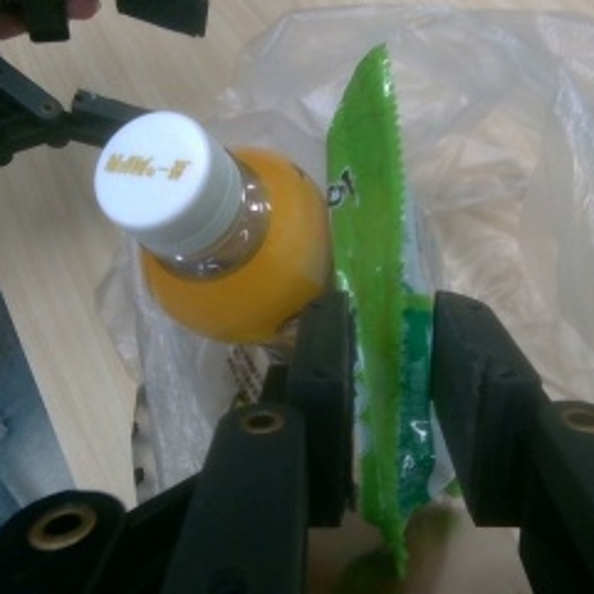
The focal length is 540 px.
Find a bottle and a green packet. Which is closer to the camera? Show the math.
Bottle: pixel (221, 214), depth ≈ 12.9 cm
Green packet: pixel (382, 280), depth ≈ 9.3 cm
Comparison: 9.3 < 12.9
Answer: green packet
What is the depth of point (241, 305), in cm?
15.0
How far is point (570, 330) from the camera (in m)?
0.249
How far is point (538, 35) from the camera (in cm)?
16.2
